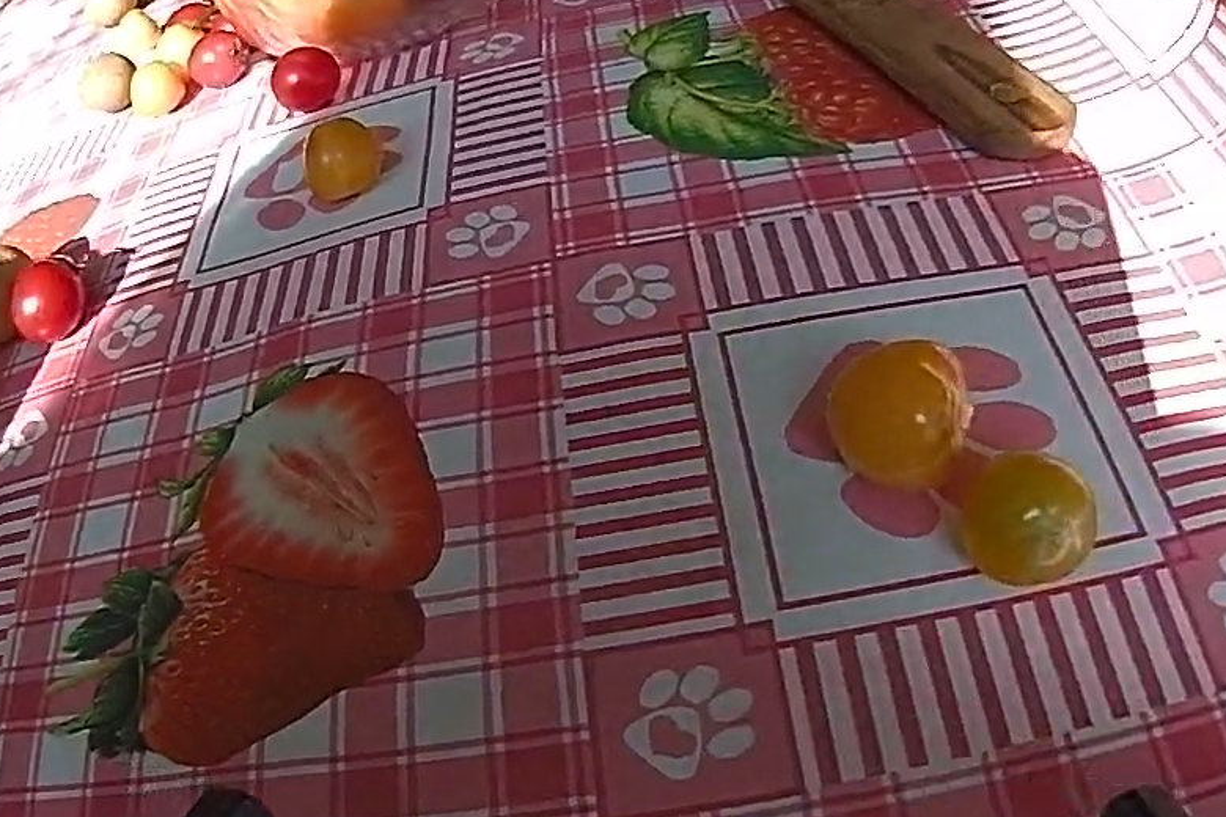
Set the gripper width for the yellow-orange tomato at (x=893, y=404): how wide is it (inches)? A rough figure will do.
I'd say 1 inch.
What's the range from the camera to the yellow-orange tomato at (x=893, y=404) (inches)? A rough figure will do.
Its depth is about 6 inches.
